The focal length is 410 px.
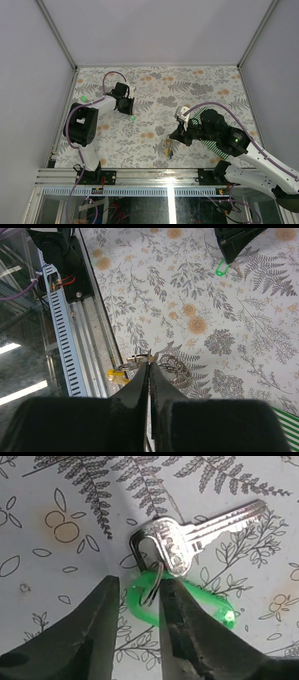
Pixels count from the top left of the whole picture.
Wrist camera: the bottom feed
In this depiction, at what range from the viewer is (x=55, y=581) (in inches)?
5.98

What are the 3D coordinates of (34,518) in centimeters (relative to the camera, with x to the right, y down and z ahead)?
(-4.0, -1.8, 14.0)

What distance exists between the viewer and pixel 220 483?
0.144 m

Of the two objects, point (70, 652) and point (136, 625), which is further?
point (136, 625)

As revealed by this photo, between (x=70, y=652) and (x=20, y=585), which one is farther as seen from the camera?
(x=20, y=585)

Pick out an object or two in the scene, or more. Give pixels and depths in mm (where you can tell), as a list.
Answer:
- silver key [204,532]: 152 mm
- green plastic tag [198,600]

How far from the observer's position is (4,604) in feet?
0.502

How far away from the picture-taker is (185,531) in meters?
0.150

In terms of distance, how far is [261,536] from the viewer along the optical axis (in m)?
0.157

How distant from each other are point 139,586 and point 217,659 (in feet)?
0.273

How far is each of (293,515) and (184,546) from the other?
1.71 inches

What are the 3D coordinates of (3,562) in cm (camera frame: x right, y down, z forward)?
(-5.2, -0.2, 14.6)

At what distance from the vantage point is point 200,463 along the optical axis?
0.140 metres

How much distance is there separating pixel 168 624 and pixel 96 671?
0.023 m

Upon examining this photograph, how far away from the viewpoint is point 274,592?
0.169 meters

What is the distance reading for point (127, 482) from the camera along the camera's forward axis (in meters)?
0.139

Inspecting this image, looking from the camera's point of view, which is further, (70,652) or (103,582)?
(103,582)

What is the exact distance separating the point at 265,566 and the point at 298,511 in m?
0.025
